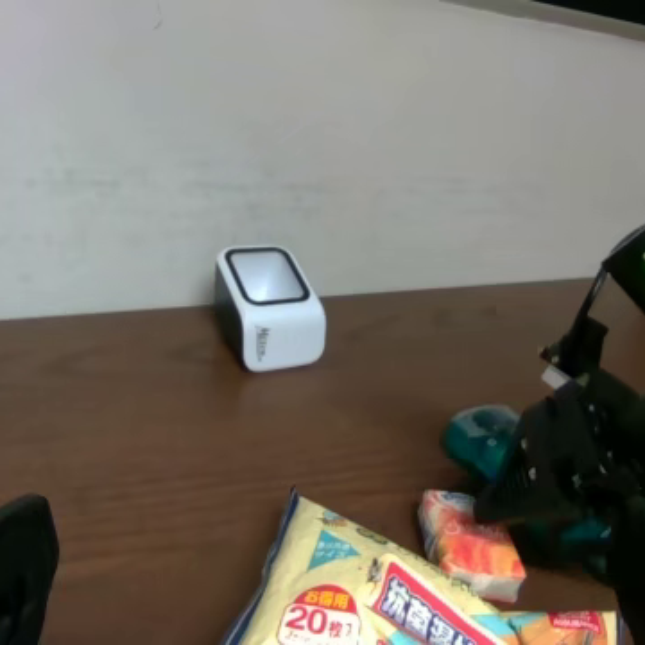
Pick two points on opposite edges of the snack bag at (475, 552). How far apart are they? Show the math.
True size ≈ 8.0 cm
Edge pixels: (421, 501), (516, 590)
Size in the image = √((516 − 421)² + (590 − 501)²) = 130 px
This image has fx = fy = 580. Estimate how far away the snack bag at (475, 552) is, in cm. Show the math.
Distance = focal length × true size ÷ size in the image = 580 × 8.0 ÷ 130 = 35.7 cm
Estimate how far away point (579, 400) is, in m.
0.33
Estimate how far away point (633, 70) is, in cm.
82.0
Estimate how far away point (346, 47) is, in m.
0.62
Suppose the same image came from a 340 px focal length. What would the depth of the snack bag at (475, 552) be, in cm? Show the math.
Distance = focal length × true size ÷ size in the image = 340 × 8.0 ÷ 130 = 20.9 cm
